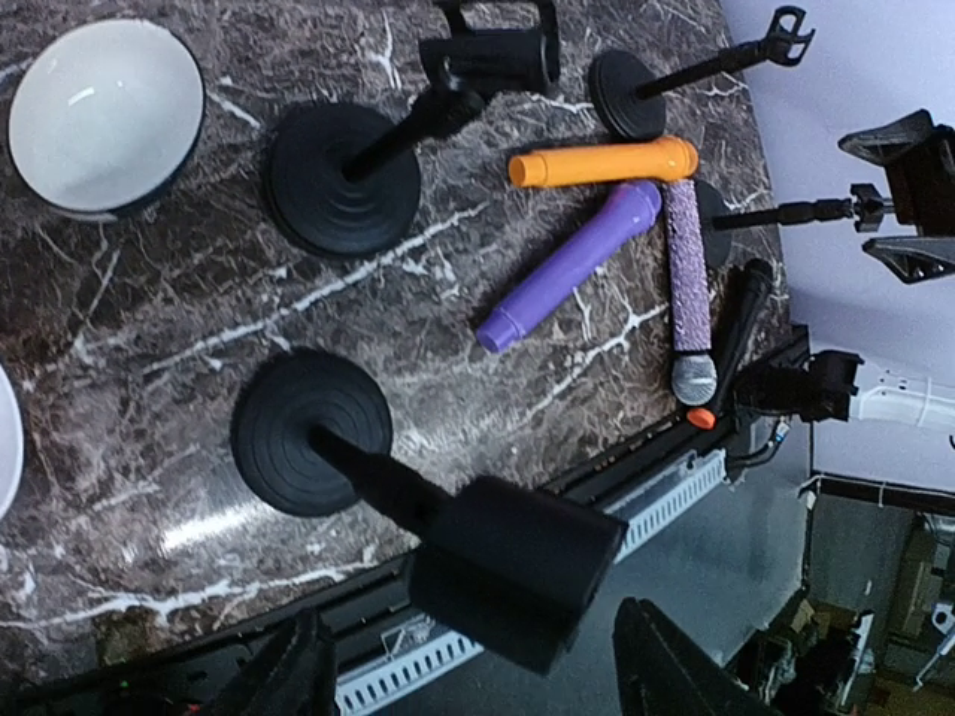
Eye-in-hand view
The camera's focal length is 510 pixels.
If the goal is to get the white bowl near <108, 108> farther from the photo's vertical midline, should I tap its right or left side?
Right.
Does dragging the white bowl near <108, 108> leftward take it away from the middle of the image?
Yes.
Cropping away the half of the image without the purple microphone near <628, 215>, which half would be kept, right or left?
Right.
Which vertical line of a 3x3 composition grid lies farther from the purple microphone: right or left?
Left.
